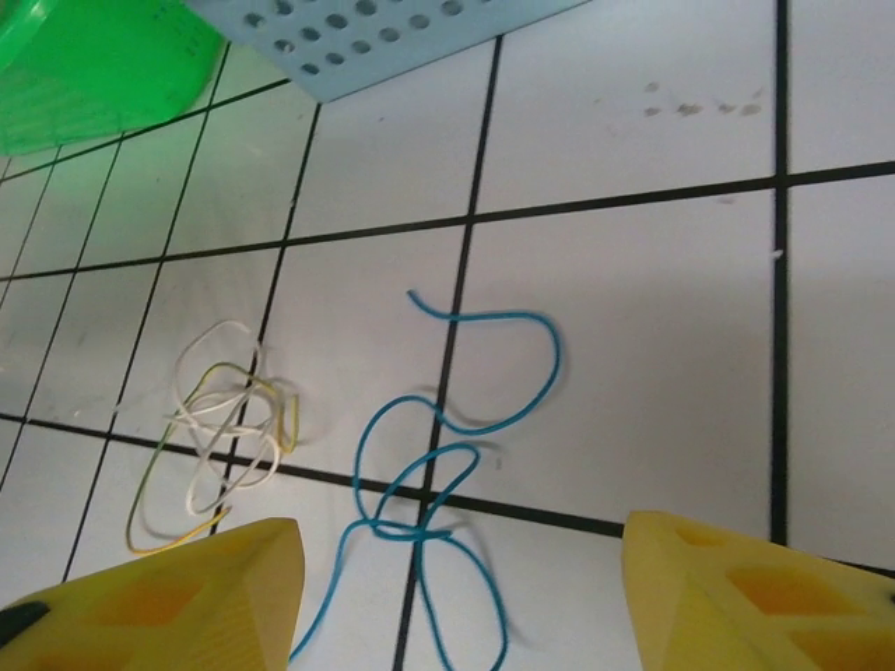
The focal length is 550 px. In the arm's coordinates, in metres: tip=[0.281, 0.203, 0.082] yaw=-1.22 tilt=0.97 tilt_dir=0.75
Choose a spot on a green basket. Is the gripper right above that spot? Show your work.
Green basket: at (91, 69)
Spot straight below the gripper: (591, 554)
Offset right in the image ≈ -0.218 m
Offset up in the image ≈ 0.244 m
Image right, in the arm's axes = (cos(yaw), sin(yaw)) = (cos(-1.22), sin(-1.22)) = (0.344, -0.939)
Image up, in the arm's axes = (-sin(yaw), cos(yaw)) = (0.939, 0.344)
Move = offset right × image right + offset up × image up = -0.218 × (0.344, -0.939) + 0.244 × (0.939, 0.344) = (0.154, 0.289) m
Target = tip + move = (0.281, 0.203) + (0.154, 0.289) = (0.435, 0.492) m
Distance to move = √(0.154² + 0.289²) = 0.327 m
Lined up (within 0.02 m)? 0.327 ≥ 0.02, so no
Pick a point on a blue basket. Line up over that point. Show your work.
Blue basket: at (337, 48)
Spot straight below the gripper: (591, 554)
Offset right in the image ≈ -0.074 m
Offset up in the image ≈ 0.202 m
Image right, in the arm's axes = (cos(yaw), sin(yaw)) = (cos(-1.22), sin(-1.22)) = (0.344, -0.939)
Image up, in the arm's axes = (-sin(yaw), cos(yaw)) = (0.939, 0.344)
Move = offset right × image right + offset up × image up = -0.074 × (0.344, -0.939) + 0.202 × (0.939, 0.344) = (0.164, 0.139) m
Target = tip + move = (0.281, 0.203) + (0.164, 0.139) = (0.445, 0.342) m
Distance to move = √(0.164² + 0.139²) = 0.215 m
Lined up to begin with (within 0.02 m)? 0.215 ≥ 0.02, so no
